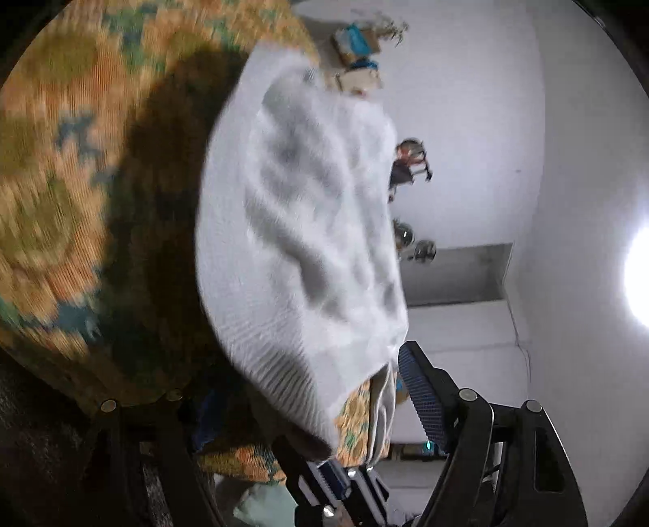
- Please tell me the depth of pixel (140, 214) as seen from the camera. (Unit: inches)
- 4.1 in
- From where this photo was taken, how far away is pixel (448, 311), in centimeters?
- 393.4 cm
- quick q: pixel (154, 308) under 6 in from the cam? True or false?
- True
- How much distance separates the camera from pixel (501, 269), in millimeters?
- 3444 mm
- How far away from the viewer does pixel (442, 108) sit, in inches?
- 73.9 in
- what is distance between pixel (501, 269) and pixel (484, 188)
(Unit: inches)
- 68.0 in
